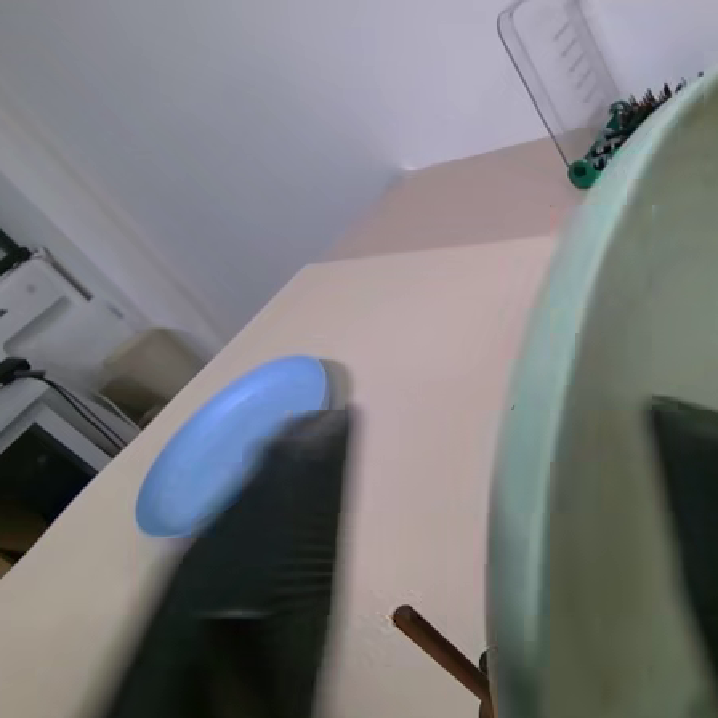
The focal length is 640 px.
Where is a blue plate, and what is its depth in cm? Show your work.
Location: (207, 460)
Endpoints: (140, 528), (313, 359)
Size in the image = √((313 - 140)² + (528 - 359)²) = 242 px
Physical size ≈ 19.9 cm
Distance = focal length · physical size / size in the image = 640 · 19.9 / 242 = 52.6 cm
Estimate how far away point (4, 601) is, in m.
0.580
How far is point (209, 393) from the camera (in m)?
0.704
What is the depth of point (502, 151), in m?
0.740
